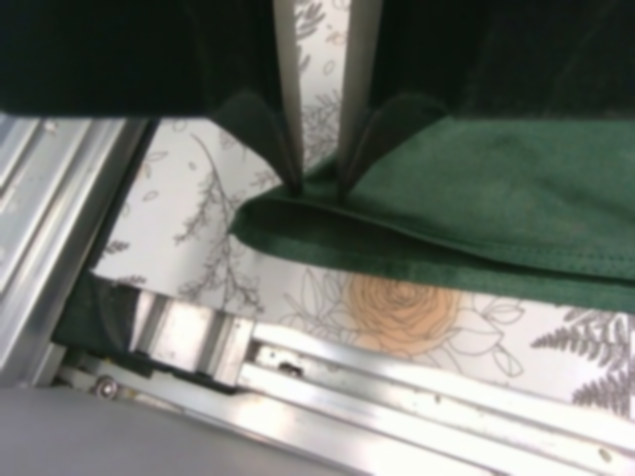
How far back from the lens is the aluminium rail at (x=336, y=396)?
The aluminium rail at (x=336, y=396) sits about 5.8in away.
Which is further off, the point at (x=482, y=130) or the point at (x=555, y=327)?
I think the point at (x=482, y=130).
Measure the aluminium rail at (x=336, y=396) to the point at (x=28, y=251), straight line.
5.8in
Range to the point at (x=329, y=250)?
The point at (x=329, y=250) sits about 5.7in away.
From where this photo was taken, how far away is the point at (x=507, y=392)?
Somewhere near 5.2in.
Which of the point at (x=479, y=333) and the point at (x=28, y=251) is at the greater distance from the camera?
Farther: the point at (x=28, y=251)
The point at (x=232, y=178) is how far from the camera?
The depth is 6.5in.
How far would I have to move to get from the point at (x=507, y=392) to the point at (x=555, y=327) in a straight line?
It's about 1.1in.
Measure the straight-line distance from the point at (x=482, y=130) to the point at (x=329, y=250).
Roughly 3.0in.
